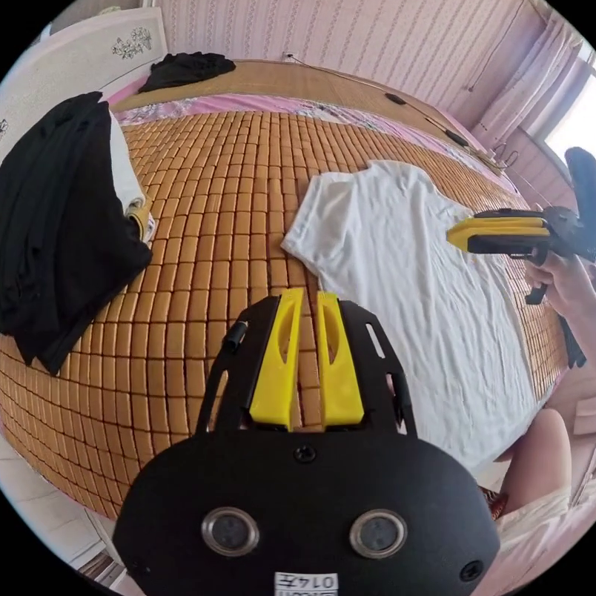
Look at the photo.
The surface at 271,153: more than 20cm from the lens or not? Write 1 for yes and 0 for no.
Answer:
1
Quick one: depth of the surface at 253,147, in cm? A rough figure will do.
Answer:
roughly 34cm
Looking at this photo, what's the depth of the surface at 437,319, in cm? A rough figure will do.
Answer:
roughly 27cm
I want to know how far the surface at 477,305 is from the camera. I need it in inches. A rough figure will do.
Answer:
roughly 12in
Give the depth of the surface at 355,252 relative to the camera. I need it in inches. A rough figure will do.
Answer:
roughly 11in
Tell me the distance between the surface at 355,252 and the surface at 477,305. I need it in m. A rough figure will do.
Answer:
roughly 0.26m
